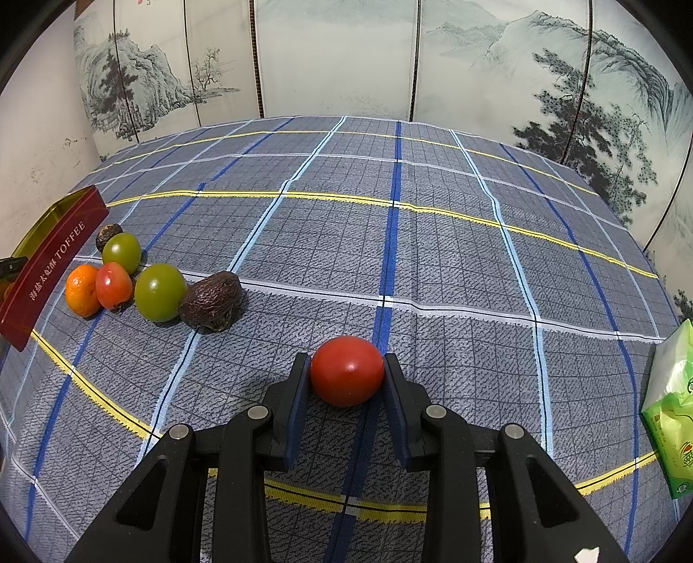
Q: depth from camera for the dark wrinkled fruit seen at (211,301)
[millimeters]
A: 124 millimeters
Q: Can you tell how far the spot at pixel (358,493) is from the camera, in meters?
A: 0.089 meters
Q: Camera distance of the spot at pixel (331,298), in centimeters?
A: 15.7 centimeters
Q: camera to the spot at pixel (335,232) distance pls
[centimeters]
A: 19.7 centimeters
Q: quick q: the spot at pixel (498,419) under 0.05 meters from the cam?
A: nope
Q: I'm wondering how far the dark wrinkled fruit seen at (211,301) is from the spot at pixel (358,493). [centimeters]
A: 11.4 centimeters
